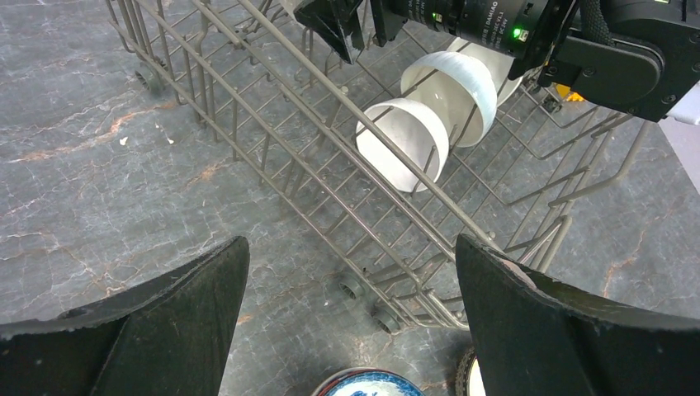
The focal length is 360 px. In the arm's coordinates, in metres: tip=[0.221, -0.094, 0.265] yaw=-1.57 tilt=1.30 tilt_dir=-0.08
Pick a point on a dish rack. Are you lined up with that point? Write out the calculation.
Dish rack: at (246, 66)
Where the gripper would land if it went straight down: (289, 310)
Gap right in the image ≈ -0.077 m
Gap up in the image ≈ 0.308 m
Image right, in the arm's axes = (cos(yaw), sin(yaw)) = (cos(-1.57), sin(-1.57)) = (0.001, -1.000)
Image up, in the arm's axes = (-sin(yaw), cos(yaw)) = (1.000, 0.001)
Move = gap right · image right + gap up · image up = -0.077 · (0.001, -1.000) + 0.308 · (1.000, 0.001) = (0.308, 0.077) m
Target = tip + move = (0.221, -0.094) + (0.308, 0.077) = (0.529, -0.017) m
Length of the move = √(0.308² + 0.077²) = 0.317 m
Lined up (within 0.02 m)? 0.317 ≥ 0.02, so no
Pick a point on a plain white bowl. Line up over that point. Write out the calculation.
Plain white bowl: at (458, 88)
Where the gripper would land if it went straight down: (289, 310)
Gap right in the image ≈ 0.163 m
Gap up in the image ≈ 0.232 m
Image right, in the arm's axes = (cos(yaw), sin(yaw)) = (cos(-1.57), sin(-1.57)) = (0.001, -1.000)
Image up, in the arm's axes = (-sin(yaw), cos(yaw)) = (1.000, 0.001)
Move = gap right · image right + gap up · image up = 0.163 · (0.001, -1.000) + 0.232 · (1.000, 0.001) = (0.232, -0.163) m
Target = tip + move = (0.221, -0.094) + (0.232, -0.163) = (0.453, -0.257) m
Length of the move = √(0.232² + (-0.163)²) = 0.284 m
Lined up before the move (within 0.02 m)? 0.284 ≥ 0.02, so no
